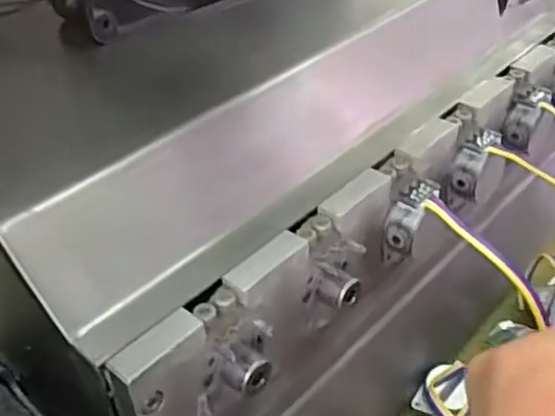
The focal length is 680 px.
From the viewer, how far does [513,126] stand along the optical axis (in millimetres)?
297

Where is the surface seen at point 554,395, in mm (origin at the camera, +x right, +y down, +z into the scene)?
(63, 42, 155)

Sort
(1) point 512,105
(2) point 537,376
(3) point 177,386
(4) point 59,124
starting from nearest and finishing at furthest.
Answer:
(2) point 537,376 → (3) point 177,386 → (1) point 512,105 → (4) point 59,124

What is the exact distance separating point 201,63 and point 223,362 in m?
0.161

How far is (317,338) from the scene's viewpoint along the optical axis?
24.8cm

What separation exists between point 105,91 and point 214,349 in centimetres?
16.8

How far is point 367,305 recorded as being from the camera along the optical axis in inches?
10.64

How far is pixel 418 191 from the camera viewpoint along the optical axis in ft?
0.807

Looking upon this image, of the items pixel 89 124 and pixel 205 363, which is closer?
pixel 205 363

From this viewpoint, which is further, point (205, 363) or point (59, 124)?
point (59, 124)

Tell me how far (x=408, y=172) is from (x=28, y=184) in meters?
0.186

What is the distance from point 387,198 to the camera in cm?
24.3

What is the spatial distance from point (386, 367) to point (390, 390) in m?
0.011

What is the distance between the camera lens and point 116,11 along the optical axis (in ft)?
0.921

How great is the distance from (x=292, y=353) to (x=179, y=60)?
0.496ft

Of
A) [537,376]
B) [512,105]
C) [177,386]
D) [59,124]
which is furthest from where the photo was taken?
[59,124]

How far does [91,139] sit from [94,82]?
0.028 metres

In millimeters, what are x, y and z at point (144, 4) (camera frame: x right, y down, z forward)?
(-57, -87, 288)

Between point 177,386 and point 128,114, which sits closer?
point 177,386

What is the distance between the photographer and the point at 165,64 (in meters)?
0.316

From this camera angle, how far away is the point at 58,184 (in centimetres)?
33.2

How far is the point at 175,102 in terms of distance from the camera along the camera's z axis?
327mm

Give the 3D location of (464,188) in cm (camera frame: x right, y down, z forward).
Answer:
(7.5, -0.8, 27.4)
